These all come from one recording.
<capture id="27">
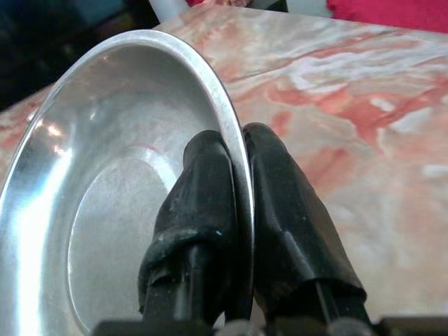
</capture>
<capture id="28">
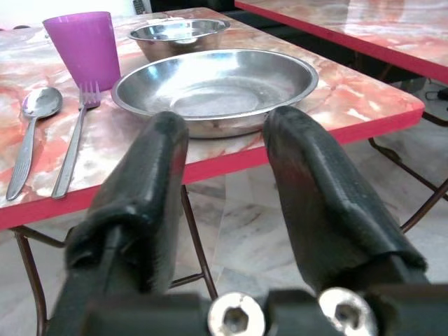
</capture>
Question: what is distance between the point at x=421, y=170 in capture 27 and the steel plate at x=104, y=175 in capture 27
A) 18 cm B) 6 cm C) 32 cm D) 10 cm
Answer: A

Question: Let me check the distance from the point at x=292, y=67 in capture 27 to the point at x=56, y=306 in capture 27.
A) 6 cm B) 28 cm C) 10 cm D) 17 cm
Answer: B

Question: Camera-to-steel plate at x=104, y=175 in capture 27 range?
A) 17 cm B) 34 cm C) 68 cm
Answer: A

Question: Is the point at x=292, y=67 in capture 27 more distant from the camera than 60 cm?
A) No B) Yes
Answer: A

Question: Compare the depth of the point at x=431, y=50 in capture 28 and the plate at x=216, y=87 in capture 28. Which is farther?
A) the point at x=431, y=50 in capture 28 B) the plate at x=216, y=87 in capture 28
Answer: A

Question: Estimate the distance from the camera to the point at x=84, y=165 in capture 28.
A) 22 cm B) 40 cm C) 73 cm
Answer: A

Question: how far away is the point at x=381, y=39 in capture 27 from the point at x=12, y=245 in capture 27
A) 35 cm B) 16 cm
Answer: A

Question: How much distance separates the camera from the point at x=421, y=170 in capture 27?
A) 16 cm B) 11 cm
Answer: A

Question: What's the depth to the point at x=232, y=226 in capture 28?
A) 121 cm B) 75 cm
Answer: A

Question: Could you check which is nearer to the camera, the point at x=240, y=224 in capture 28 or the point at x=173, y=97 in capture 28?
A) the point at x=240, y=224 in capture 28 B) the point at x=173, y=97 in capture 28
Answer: B

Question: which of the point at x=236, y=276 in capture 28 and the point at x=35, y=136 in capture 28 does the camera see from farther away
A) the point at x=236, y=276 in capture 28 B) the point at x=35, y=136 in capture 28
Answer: A

